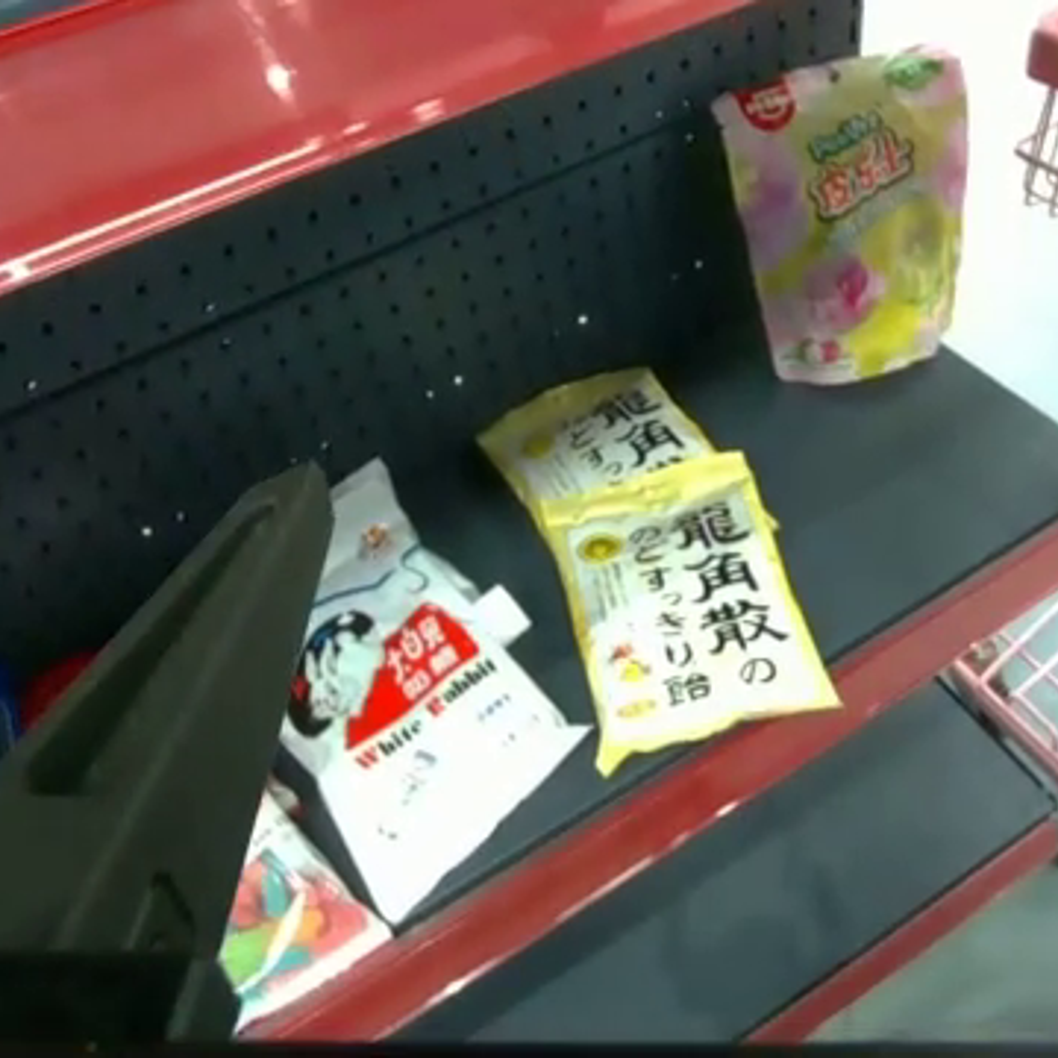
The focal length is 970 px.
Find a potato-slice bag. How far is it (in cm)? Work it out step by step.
Location: (706, 662)
Opposite edges: (576, 637), (785, 576)
Apparent size = sqrt((785 - 576)^2 + (637 - 576)^2) = 218 px
True size ≈ 12.4 cm
Depth = focal length * true size / apparent size = 970 * 12.4 / 218 = 55.2 cm
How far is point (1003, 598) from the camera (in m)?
0.59
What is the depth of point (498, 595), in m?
0.56
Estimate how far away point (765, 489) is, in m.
0.64
